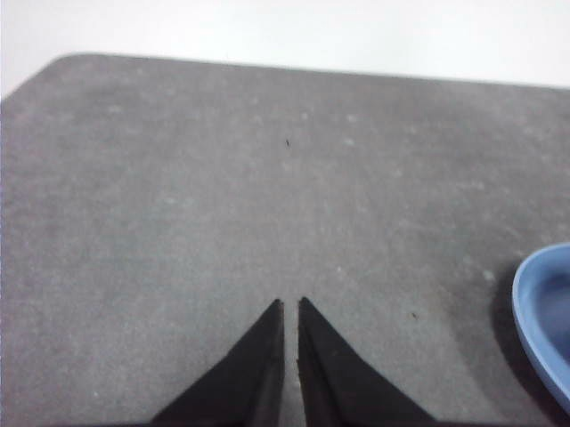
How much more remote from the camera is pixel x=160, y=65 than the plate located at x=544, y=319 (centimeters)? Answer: 35.4
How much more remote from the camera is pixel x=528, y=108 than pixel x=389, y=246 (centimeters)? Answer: 30.4
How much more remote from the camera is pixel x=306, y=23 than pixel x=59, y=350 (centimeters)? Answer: 41.5
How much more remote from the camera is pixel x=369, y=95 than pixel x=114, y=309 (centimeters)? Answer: 36.2
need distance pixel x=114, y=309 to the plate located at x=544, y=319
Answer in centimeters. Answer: 29.4
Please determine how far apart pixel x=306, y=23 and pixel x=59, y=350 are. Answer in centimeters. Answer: 58.6
